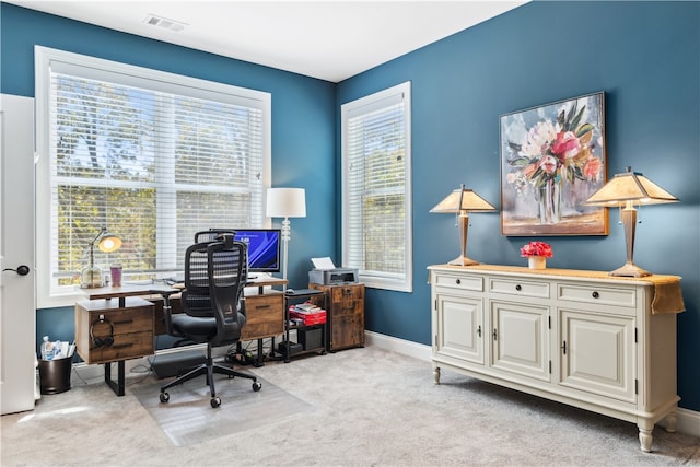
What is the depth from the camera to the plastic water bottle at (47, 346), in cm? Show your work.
Edges: (47, 335), (46, 360)
Actual size across the view ~ 17.5 cm
Size in the image = sqrt((47 - 46)**2 + (360 - 335)**2) = 25 px
Focal length ~ 480 px
Depth = focal length * actual size / size in the image = 480 * 17.5 / 25 = 336.0 cm
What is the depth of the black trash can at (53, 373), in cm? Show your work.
Edges: (55, 359), (55, 394)
Actual size across the view ~ 24.3 cm
Size in the image = 394 - 359 = 35 px
Depth = focal length * actual size / size in the image = 480 * 24.3 / 35 = 333.3 cm
